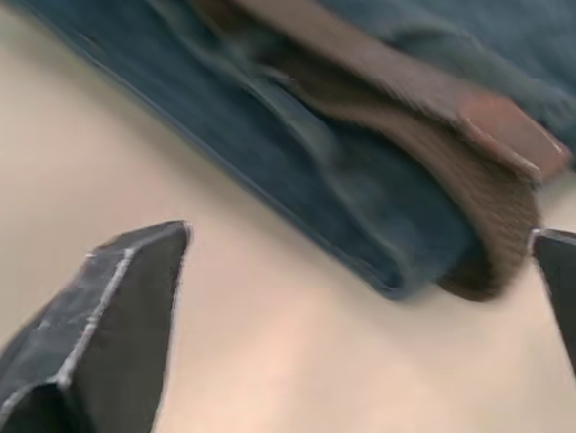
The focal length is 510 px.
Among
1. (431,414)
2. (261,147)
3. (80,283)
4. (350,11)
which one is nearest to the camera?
(80,283)

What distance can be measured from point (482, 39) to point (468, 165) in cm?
8.8

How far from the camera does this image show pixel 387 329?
15.8cm

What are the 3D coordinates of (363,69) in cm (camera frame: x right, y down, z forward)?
(2.5, -4.7, 16.2)

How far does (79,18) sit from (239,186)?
97 mm

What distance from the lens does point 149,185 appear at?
7.15 inches

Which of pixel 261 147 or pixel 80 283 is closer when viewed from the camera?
pixel 80 283

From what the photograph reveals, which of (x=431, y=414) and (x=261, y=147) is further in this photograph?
(x=261, y=147)

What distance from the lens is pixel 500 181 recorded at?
15.4 cm

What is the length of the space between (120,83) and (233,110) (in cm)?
4.9

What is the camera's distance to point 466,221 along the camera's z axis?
0.156 m

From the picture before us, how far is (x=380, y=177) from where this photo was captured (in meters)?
0.164

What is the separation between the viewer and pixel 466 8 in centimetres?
21.9

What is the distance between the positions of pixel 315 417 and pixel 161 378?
0.245ft

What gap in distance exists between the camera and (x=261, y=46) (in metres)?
0.181

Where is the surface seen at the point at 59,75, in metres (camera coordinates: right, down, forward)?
(-0.089, -0.055, 0.204)

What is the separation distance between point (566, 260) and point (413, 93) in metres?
0.084

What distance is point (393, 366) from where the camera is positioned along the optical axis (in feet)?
0.503

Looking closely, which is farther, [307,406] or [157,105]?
[157,105]

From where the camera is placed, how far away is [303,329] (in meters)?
0.159

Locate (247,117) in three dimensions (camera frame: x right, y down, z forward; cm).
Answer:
(-1.4, -3.5, 18.1)

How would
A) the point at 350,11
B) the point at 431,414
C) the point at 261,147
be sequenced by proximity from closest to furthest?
the point at 431,414
the point at 261,147
the point at 350,11
